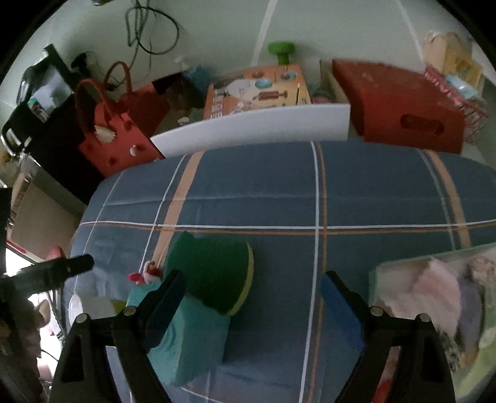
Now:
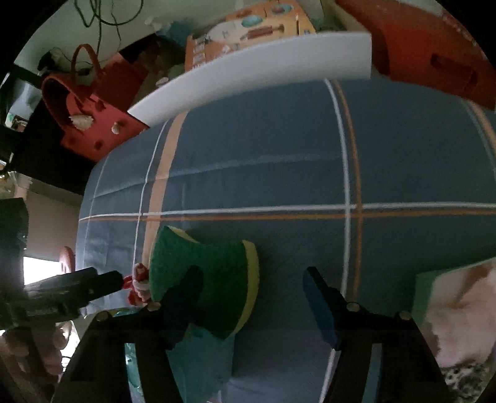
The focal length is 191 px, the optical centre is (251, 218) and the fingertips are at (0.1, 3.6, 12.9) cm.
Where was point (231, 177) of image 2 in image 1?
[237, 204]
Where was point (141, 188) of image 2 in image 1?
[158, 205]
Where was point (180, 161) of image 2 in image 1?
[197, 188]
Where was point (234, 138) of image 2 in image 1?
[241, 177]
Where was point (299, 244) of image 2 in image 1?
[282, 252]
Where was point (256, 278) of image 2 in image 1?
[251, 273]
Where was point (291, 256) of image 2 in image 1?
[276, 260]
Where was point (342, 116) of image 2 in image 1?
[319, 168]
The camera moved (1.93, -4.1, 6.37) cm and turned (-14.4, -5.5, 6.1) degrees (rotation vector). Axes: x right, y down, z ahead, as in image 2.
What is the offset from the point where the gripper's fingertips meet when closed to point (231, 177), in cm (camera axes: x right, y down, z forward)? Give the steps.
Same point in image 1: (237, 204)
Lens distortion: small
Without the rotation = (237, 204) rotated by (14.4, 5.5, -6.1) degrees = (251, 155)
Shift in y = 155 − 177 = -22 px
Pixels from centre = 155 − 218 = -63 px
Depth = (focal length × move down − pixels from centre × move ahead) / shift = (191 × (-4.1) − (-63) × 6.37) / (-22) = (-783.1 − (-401.31)) / (-22) = -381.79 / (-22) = 17.4 cm
Right of the camera ≈ -1.8 cm
Down from the camera ≈ -3.9 cm
From the fingertips = (right, down, depth) − fingertips = (-1.8, -3.9, 17.4) − (0.1, 3.6, 12.9) = (-1.9, -7.5, 4.5) cm
Between the fingers? no
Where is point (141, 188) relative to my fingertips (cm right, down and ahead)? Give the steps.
Same point in image 1: (158, 205)
Lens distortion: too large to triangulate
Depth by eye ≈ 23.5 cm
Right of the camera ≈ -15.4 cm
Down from the camera ≈ -4.2 cm
From the fingertips = (right, down, depth) − fingertips = (-15.4, -4.2, 23.5) − (0.1, 3.6, 12.9) = (-15.5, -7.8, 10.6) cm
Between the fingers? no
